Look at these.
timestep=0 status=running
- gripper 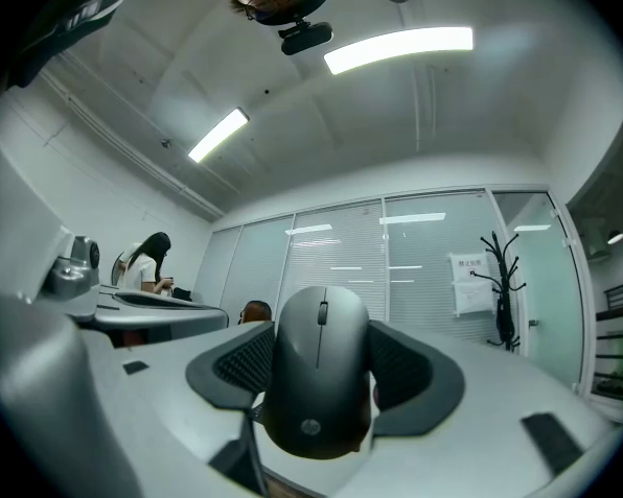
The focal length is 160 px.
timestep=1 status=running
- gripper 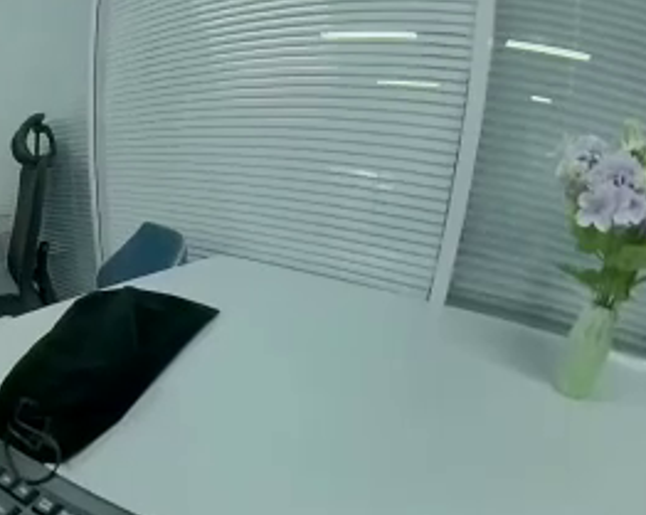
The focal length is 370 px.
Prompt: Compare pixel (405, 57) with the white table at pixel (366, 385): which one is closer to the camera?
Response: The white table at pixel (366, 385).

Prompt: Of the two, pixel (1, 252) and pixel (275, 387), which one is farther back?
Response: Pixel (1, 252).

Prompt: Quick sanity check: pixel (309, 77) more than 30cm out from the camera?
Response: Yep.

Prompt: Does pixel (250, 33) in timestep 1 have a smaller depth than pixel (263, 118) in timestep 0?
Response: Yep.

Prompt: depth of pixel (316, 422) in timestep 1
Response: 32cm.

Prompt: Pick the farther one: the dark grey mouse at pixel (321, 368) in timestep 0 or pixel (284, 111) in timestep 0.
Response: Pixel (284, 111) in timestep 0.

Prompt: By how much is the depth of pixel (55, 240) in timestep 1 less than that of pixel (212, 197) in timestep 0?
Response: 175cm.

